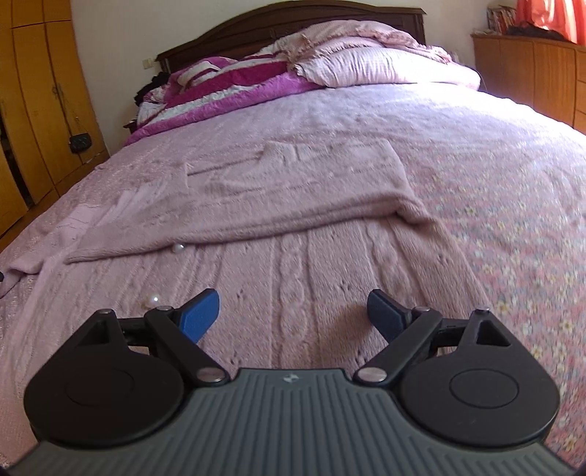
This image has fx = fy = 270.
Of the spot at (453,287) and the flowered pink bedspread at (513,227), which one is farther from the camera?
=> The flowered pink bedspread at (513,227).
Compute the depth of the spot at (495,276) in camera coordinates. No need to be exact. Spell it out.
=> Fifteen centimetres.
the camera and the spot at (270,166) less than 21 centimetres apart?
=> No.
